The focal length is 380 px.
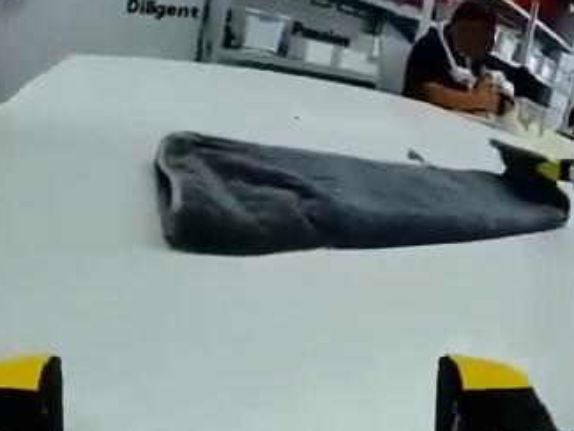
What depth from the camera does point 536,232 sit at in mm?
418

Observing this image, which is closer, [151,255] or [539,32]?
[151,255]

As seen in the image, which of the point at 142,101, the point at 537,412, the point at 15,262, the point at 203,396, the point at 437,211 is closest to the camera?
the point at 537,412

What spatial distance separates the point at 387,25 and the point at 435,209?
321.8cm

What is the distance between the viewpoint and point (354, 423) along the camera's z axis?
0.505 ft

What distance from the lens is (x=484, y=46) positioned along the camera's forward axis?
1.452 meters

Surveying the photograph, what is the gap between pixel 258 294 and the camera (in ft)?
0.731

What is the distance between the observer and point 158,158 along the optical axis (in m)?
0.311

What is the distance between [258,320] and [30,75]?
2.757m

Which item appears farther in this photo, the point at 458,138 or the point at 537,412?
the point at 458,138

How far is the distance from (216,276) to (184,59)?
268.4cm

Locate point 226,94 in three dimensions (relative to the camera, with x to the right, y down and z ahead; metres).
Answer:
(-0.117, -0.238, 0.703)

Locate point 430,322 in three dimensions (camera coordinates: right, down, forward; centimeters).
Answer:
(9.6, 7.2, 22.9)

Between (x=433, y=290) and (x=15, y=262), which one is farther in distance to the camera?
(x=433, y=290)

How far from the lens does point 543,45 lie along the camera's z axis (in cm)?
382.8

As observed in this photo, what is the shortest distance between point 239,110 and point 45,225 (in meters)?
0.430

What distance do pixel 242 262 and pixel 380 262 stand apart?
10.9 centimetres

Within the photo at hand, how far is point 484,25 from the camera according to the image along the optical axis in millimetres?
1405

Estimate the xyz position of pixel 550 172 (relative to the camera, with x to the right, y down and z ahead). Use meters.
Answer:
(0.383, -0.055, 0.440)

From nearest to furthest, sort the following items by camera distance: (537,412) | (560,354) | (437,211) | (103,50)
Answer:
(537,412), (560,354), (437,211), (103,50)

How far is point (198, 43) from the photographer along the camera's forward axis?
2.504 meters

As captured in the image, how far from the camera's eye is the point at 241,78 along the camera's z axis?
92.7 cm

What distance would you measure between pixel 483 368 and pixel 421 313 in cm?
14.7
